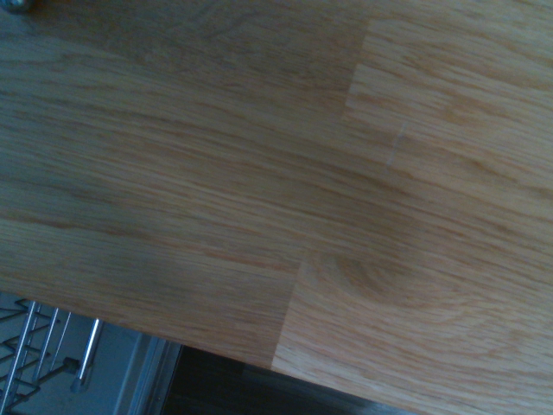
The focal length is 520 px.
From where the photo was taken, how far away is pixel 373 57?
224 mm

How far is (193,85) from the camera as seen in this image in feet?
0.736

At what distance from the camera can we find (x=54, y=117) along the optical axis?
22.5 centimetres

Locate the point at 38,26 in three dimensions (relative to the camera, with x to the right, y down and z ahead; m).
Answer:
(-0.102, -0.075, 0.226)

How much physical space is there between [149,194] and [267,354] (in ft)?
0.278

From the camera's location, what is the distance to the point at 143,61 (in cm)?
22.5

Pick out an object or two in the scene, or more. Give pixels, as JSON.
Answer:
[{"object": "rack", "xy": [34, 346]}]

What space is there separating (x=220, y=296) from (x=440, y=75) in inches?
5.21

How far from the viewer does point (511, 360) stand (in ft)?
0.738

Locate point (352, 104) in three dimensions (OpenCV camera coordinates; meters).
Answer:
(0.032, -0.042, 0.224)

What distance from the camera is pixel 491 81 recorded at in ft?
0.734

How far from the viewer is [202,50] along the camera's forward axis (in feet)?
0.737

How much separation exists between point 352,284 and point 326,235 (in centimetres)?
2.4

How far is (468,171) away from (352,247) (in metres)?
0.059

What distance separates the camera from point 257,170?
224 millimetres
